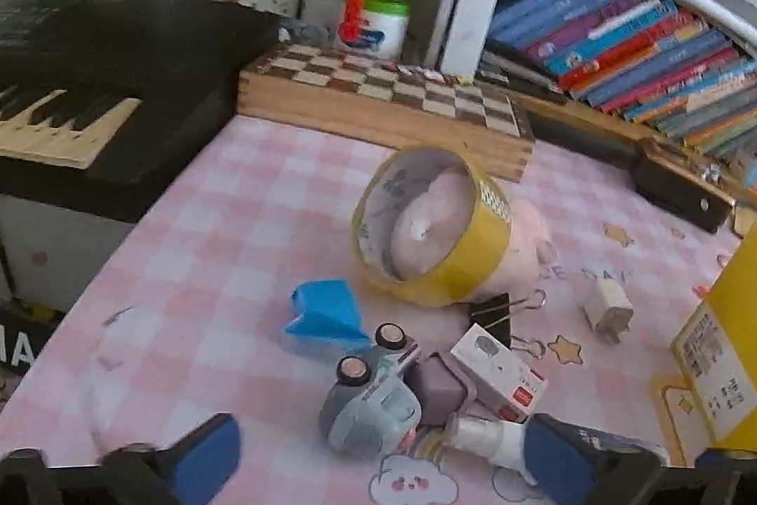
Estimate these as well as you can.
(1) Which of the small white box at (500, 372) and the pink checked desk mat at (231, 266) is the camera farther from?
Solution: The pink checked desk mat.
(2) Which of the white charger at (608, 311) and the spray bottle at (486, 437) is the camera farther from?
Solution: The white charger.
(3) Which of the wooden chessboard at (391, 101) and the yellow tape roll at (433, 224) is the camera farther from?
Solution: The wooden chessboard.
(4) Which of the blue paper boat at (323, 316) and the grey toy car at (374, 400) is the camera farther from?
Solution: The blue paper boat.
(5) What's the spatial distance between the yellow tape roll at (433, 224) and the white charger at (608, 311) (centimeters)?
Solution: 14.2 cm.
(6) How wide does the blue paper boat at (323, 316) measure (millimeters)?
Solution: 36 mm.
